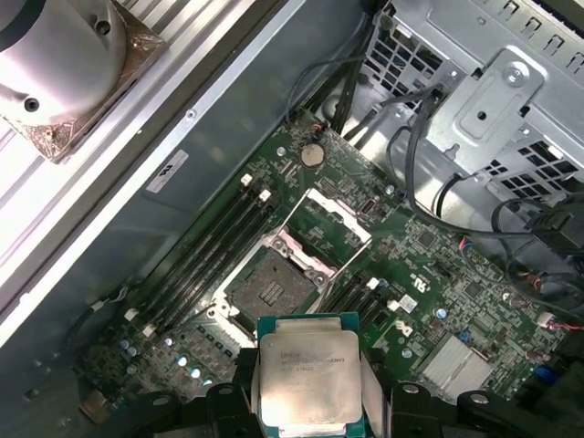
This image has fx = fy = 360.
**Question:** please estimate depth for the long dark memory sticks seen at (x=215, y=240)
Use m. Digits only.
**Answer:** 0.314

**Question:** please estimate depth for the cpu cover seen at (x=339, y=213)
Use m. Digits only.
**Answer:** 0.286

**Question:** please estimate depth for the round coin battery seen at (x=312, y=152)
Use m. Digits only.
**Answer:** 0.314

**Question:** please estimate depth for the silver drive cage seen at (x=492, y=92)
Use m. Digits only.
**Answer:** 0.238

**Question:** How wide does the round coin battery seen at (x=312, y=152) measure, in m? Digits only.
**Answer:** 0.021

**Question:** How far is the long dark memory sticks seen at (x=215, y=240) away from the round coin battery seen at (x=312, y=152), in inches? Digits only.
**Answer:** 4.4

